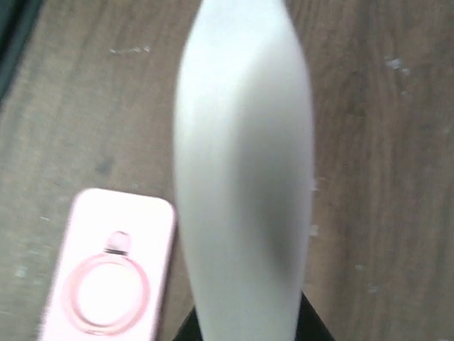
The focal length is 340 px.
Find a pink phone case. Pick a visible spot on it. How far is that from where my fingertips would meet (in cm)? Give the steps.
Where the fingertips would meet: pixel (258, 300), depth ≈ 9.5 cm
Pink phone case: pixel (96, 336), depth ≈ 23.7 cm
Ahead = object depth - fingertip depth = 23.7 - 9.5 = 14.2 cm
Right of the fingertips ≈ -11.3 cm
Down from the fingertips ≈ 7.7 cm
Total distance = √(ahead² + right² + down²) = √(14.2² + (-11.3)² + 7.7²) = 19.7 cm
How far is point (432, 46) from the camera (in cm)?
36.1
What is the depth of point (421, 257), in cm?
31.3
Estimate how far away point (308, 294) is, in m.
0.284
